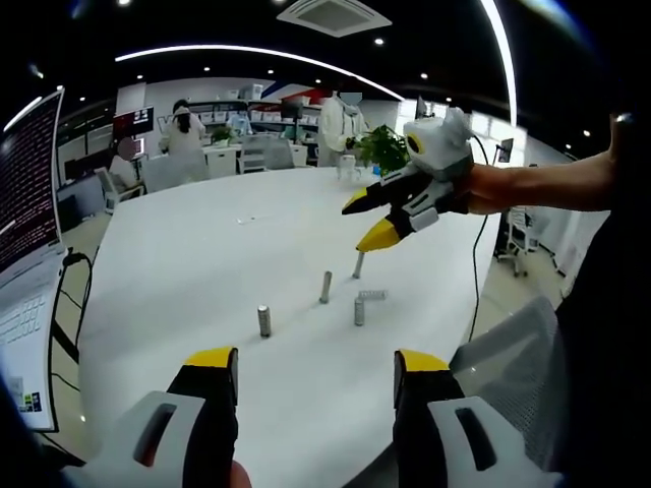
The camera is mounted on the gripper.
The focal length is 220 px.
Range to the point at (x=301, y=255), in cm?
That's 46.4 cm.
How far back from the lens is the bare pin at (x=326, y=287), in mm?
Around 333 mm.
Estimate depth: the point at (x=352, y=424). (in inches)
It's 7.3 in away.
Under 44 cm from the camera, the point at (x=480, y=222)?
no
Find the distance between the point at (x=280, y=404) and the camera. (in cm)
The camera is 20.0 cm from the point at (x=280, y=404).
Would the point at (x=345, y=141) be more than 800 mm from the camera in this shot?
yes
